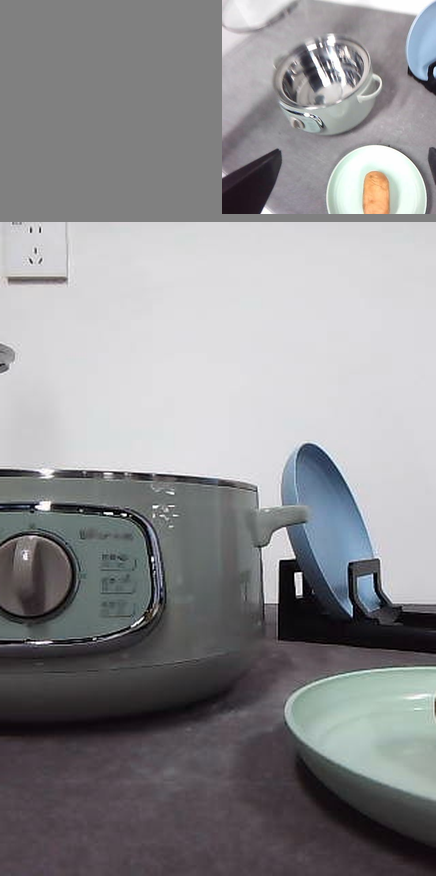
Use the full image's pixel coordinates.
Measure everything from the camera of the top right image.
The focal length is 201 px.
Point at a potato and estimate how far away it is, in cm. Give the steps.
Pixel: (376, 192)
Opposite edges: (363, 192), (389, 192)
Apparent span = 389 − 363 = 26 px
Physical span ≈ 4.9 cm
Distance from the camera = focal length × physical span ÷ apparent span = 201 × 4.9 ÷ 26 = 37.9 cm
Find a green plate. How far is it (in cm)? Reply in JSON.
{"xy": [347, 178], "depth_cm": 44.7}
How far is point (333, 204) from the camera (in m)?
0.42
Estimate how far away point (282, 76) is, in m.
0.50
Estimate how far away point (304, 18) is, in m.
0.89
